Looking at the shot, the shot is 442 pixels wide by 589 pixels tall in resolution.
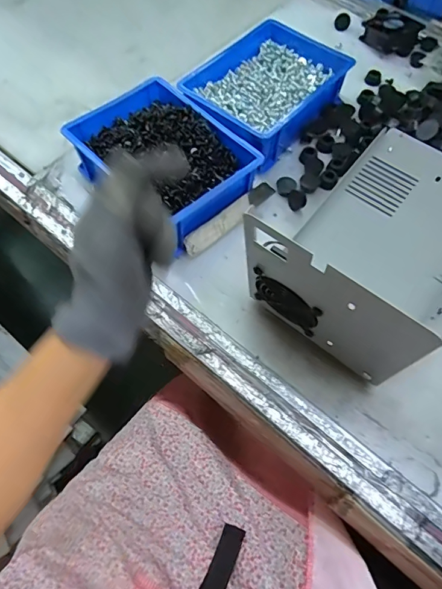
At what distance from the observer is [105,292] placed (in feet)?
0.965

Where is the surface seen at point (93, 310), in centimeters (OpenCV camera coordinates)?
(-9.1, 1.2, 29.5)

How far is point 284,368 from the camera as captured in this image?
1.343 ft

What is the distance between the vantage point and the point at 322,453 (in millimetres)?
369

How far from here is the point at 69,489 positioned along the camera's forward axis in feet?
1.591

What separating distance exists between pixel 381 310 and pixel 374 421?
4.16 inches

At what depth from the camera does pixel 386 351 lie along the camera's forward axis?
0.373 metres

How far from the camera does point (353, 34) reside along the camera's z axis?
0.659 m

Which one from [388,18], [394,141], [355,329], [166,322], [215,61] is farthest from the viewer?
[388,18]

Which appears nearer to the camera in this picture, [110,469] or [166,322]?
[166,322]

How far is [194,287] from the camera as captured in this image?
452 mm

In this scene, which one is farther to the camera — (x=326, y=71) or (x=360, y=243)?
(x=326, y=71)

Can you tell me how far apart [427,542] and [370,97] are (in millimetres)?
528

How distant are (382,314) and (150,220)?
219mm

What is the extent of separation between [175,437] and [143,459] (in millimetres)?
48

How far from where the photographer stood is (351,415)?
38.6cm

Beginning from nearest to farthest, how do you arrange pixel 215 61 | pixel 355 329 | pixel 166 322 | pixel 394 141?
pixel 355 329
pixel 166 322
pixel 394 141
pixel 215 61

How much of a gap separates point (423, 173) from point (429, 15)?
1.302 ft

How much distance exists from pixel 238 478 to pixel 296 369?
0.194 meters

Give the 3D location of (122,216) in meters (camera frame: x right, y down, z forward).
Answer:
(-0.067, -0.053, 0.283)

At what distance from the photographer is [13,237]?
55.10 inches

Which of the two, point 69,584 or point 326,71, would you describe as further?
point 326,71

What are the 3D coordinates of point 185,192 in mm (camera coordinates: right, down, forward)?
(-38, -109, 445)
